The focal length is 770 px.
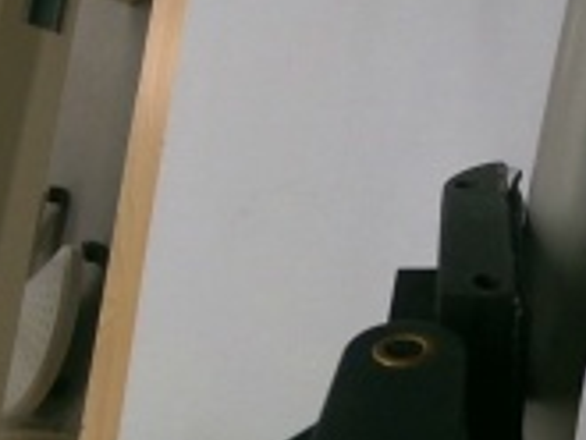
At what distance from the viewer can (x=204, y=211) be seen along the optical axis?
430mm

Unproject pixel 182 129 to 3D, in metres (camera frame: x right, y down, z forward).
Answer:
(-0.060, -0.053, 0.467)

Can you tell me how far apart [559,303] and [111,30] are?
2.265 meters

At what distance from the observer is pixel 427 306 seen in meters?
0.088

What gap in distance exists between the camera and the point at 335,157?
0.346m

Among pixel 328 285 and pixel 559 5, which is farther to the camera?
pixel 328 285

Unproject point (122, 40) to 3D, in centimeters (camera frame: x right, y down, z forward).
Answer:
(-43.4, -47.6, 215.4)

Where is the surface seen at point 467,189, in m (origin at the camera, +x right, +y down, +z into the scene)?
(0.023, -0.004, 0.098)

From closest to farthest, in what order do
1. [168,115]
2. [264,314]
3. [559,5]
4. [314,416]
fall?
[559,5] < [314,416] < [264,314] < [168,115]

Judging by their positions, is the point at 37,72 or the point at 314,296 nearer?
the point at 314,296

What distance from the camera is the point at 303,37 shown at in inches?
15.22

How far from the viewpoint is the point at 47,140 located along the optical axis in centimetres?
151.9

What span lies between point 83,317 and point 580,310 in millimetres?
1989

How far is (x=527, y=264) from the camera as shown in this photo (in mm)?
88

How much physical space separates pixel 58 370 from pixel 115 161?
0.506 m

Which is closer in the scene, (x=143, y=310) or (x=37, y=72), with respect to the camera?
(x=143, y=310)

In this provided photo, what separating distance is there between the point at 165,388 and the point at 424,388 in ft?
1.233

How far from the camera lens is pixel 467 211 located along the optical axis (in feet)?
0.301

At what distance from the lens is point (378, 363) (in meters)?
0.071

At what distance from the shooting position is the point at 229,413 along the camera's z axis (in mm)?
376

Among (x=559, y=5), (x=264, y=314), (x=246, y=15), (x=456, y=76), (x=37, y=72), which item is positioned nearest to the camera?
(x=559, y=5)

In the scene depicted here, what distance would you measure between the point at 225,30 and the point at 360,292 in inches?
7.99

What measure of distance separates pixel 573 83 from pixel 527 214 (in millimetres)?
17
